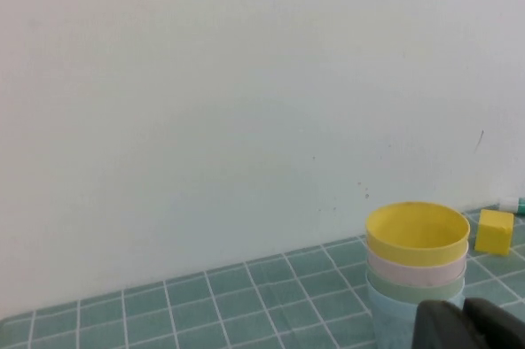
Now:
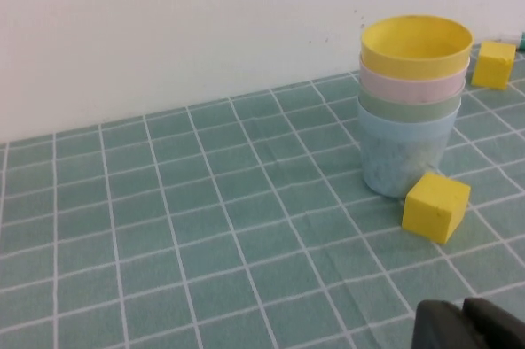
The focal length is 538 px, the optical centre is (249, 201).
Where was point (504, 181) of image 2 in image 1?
out of view
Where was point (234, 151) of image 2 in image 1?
[251, 318]
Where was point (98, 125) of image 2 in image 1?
[121, 291]
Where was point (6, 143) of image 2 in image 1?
[33, 312]
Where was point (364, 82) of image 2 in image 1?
[370, 262]
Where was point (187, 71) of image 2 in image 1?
[206, 240]
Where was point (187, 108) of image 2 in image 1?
[205, 273]
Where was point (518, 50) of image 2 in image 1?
[517, 215]
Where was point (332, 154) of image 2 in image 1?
[345, 323]
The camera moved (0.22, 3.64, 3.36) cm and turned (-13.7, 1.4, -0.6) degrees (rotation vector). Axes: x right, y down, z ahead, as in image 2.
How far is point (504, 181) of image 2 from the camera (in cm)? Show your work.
Same point in image 1: out of view, so can't triangulate
Estimated depth ≈ 47.2 cm
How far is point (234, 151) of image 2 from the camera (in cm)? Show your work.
Same point in image 1: (251, 318)
Lens distortion: small
Corrected for the turn = (251, 318) rotated by (13.7, -1.4, 0.6) degrees = (237, 188)
Shift in y = 188 − 151 = 37 px
Pixels from centre = 188 − 201 = -13 px
Depth = (focal length × move down − pixels from centre × move ahead) / shift = (538 × 3.64 − (-13) × 3.36) / 37 = (1958.32 − (-43.68)) / 37 = 2002 / 37 = 54.1 cm
